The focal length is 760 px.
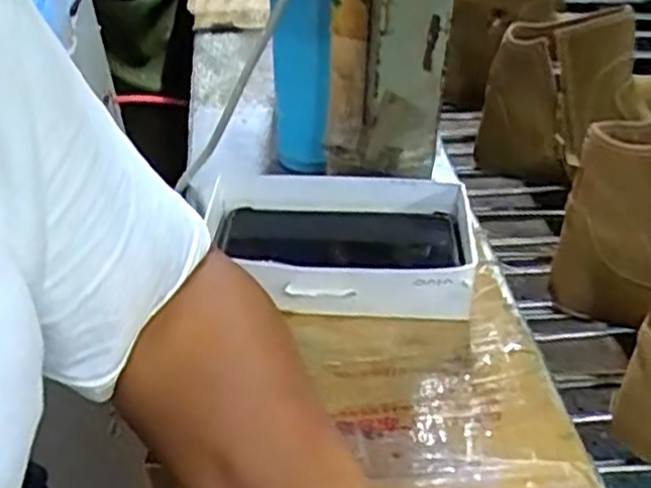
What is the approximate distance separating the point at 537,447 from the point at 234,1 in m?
0.761

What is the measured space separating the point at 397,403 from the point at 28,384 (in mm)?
253

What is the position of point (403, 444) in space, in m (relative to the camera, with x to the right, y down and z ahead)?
(0.045, 0.116, 0.439)

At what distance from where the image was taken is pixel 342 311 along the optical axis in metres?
0.514

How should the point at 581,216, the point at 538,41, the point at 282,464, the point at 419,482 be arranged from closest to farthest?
the point at 282,464, the point at 419,482, the point at 581,216, the point at 538,41

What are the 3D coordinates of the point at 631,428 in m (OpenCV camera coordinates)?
(0.187, 0.113, 0.460)

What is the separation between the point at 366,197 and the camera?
56.6 centimetres

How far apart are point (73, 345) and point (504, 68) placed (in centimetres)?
50.3

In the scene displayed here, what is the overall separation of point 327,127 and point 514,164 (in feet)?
0.781

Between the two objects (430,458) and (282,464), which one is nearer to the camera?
(282,464)

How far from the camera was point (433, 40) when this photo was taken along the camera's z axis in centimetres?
53.0

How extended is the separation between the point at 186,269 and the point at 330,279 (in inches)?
5.53

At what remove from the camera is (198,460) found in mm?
308

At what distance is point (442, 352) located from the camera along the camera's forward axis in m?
0.502

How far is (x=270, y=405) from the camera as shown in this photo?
12.03 inches

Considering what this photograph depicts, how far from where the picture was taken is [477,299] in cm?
53.9

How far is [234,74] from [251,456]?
0.593 m

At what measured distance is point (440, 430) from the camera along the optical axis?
17.72 inches

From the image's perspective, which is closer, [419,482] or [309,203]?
[419,482]

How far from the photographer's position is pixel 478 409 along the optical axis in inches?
18.16

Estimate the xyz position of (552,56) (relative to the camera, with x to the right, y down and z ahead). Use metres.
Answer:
(0.200, -0.165, 0.663)

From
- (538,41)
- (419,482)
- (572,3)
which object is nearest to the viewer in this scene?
(419,482)

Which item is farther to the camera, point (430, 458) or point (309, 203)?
point (309, 203)
